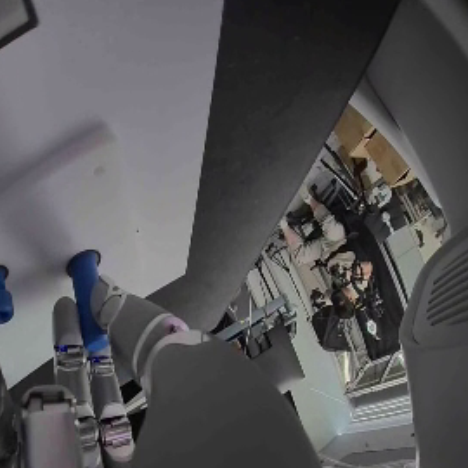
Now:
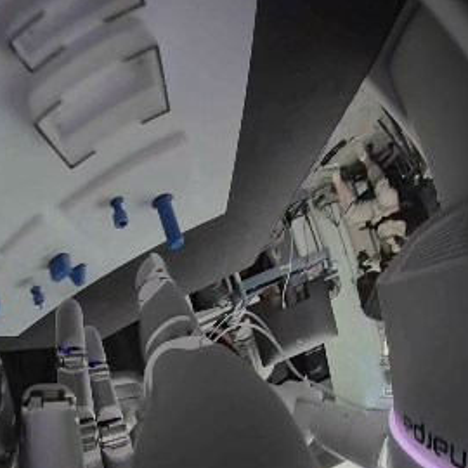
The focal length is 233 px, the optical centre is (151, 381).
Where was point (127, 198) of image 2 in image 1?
[15, 266]
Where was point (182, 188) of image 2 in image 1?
[118, 237]
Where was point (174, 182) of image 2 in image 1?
[101, 229]
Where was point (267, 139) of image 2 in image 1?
[245, 153]
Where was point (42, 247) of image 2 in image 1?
out of view
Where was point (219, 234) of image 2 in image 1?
[177, 302]
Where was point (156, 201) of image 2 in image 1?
[72, 264]
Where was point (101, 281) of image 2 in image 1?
[27, 381]
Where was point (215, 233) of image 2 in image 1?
[172, 301]
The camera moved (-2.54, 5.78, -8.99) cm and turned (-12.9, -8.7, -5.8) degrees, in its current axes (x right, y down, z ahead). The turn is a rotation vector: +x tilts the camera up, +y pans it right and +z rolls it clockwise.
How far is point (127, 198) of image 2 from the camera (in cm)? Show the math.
Same point in image 1: (15, 266)
Lens distortion: too large to triangulate
Depth ≈ 18.9 cm
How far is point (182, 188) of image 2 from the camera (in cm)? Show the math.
Same point in image 1: (118, 237)
Lens distortion: too large to triangulate
Depth ≈ 20.6 cm
